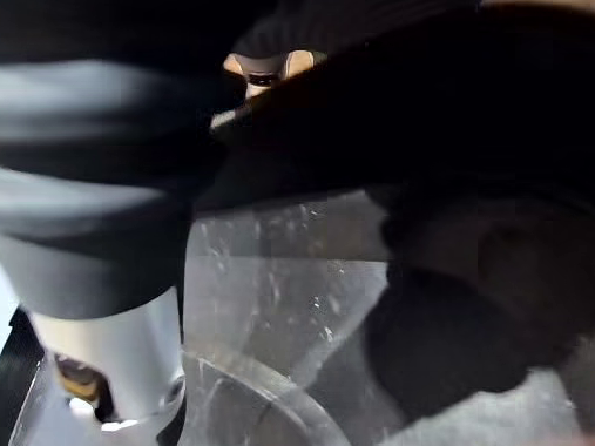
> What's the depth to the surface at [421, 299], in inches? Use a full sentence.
From where the picture was taken, the surface at [421, 299] is about 3.7 inches away.
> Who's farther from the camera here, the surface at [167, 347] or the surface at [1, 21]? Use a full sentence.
Looking at the surface at [167, 347] and the surface at [1, 21], the one further back is the surface at [167, 347].
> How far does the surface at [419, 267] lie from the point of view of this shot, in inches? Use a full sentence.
Relative to the camera, the surface at [419, 267] sits at a depth of 3.9 inches.
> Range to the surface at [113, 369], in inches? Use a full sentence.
The camera is separated from the surface at [113, 369] by 2.4 inches.
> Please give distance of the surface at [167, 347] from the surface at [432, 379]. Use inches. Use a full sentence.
The Euclidean distance from the surface at [167, 347] to the surface at [432, 379] measures 2.2 inches.
